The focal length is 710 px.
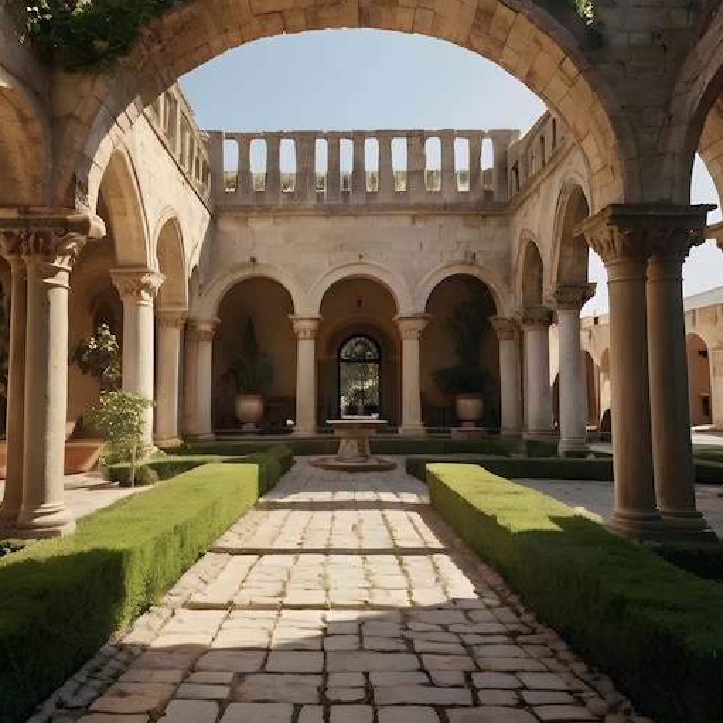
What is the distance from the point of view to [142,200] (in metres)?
11.8

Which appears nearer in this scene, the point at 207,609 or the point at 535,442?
the point at 207,609

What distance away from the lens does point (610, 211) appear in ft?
21.3

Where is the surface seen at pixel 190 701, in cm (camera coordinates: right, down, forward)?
(-82, 163, 345)

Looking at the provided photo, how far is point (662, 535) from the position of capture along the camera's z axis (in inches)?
250

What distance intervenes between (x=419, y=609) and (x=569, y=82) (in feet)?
16.5

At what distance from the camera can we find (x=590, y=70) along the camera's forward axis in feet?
21.5

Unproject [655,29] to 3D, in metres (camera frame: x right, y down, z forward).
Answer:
(2.76, -3.13, 6.64)

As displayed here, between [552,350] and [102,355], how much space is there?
48.5ft

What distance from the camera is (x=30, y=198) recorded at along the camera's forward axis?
6277mm

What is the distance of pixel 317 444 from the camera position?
1715 centimetres

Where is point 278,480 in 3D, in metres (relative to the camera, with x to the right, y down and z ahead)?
(-1.43, 2.02, 12.13)

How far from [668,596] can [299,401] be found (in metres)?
15.1

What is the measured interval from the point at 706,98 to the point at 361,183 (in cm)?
1315

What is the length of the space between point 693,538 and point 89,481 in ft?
29.7

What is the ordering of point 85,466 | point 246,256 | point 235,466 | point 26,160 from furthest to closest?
point 246,256, point 85,466, point 235,466, point 26,160

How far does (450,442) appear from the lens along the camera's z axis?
16332mm

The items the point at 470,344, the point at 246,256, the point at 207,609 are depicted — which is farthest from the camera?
the point at 470,344

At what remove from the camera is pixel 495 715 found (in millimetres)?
3361

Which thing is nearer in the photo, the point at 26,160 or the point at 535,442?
the point at 26,160

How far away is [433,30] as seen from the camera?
724cm

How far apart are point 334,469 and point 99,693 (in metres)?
10.6

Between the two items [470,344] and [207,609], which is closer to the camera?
[207,609]
